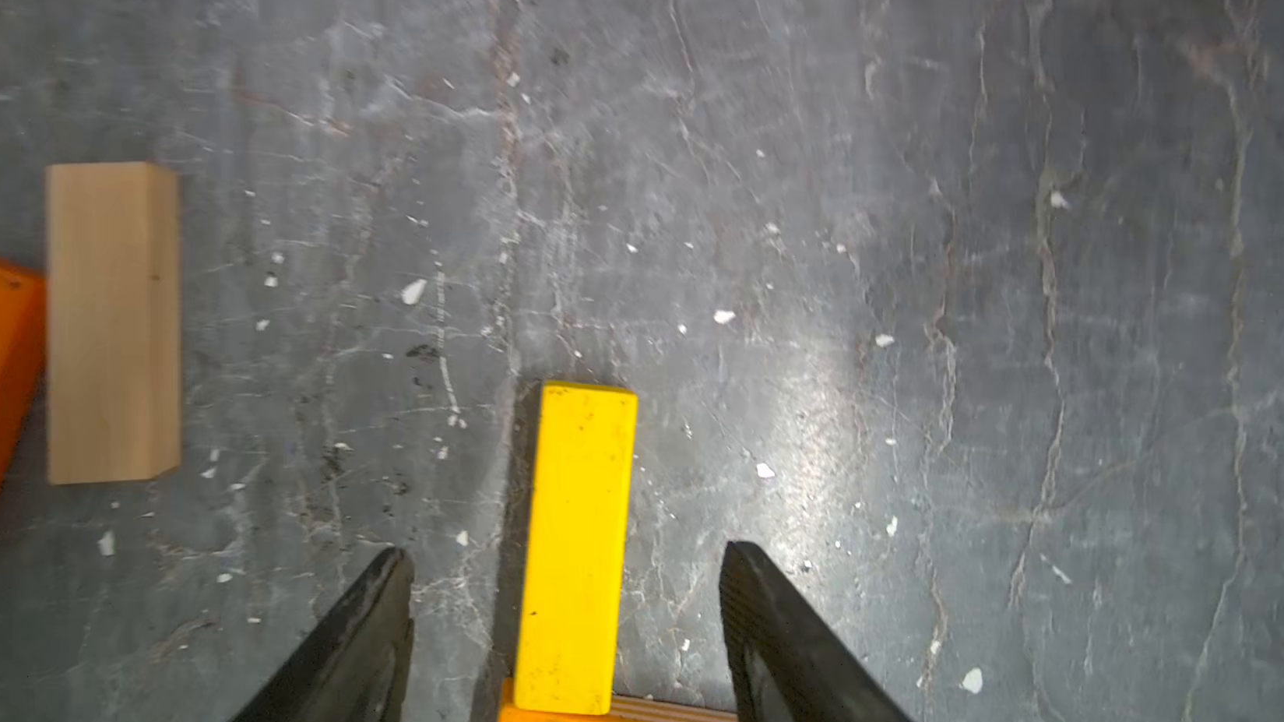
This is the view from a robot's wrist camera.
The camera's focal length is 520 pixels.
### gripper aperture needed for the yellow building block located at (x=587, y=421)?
Roughly 2.9 cm

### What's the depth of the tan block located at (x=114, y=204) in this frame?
Roughly 15.6 cm

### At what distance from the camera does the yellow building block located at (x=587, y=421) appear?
Roughly 15.8 cm

